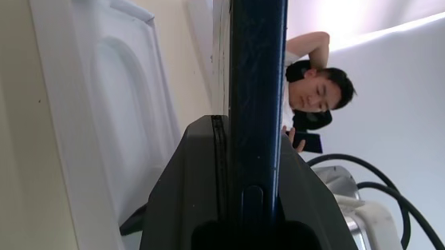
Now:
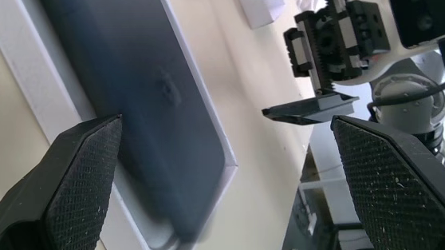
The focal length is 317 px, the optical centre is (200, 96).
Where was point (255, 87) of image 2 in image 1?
hidden
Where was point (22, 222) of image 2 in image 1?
on the gripper
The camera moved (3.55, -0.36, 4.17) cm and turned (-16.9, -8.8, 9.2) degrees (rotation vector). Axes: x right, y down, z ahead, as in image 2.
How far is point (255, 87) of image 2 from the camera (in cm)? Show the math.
In image 1: hidden, so can't triangulate
Depth ≈ 31.6 cm
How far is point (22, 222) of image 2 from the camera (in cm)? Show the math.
In image 1: it moves with the camera, so can't triangulate
Depth ≈ 5.5 cm
